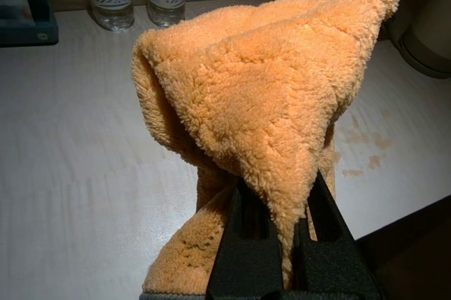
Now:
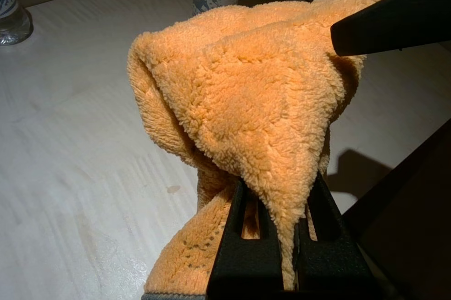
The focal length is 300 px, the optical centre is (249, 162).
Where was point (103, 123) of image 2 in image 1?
hidden
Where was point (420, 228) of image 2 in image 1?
[441, 273]
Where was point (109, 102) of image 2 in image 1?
hidden
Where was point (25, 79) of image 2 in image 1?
hidden
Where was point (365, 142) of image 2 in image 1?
[425, 171]
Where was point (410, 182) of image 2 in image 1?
[442, 227]
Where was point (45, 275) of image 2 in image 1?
[176, 198]
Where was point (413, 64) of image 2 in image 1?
out of view
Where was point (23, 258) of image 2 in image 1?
[163, 182]
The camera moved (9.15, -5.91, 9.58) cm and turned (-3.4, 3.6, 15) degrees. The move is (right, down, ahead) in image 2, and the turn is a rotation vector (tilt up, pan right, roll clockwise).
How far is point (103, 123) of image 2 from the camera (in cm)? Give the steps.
Same point in image 1: hidden, so can't triangulate
Estimated depth ≈ 37.4 cm
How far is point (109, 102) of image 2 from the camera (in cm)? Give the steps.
Same point in image 1: hidden, so can't triangulate
Estimated depth ≈ 39.1 cm
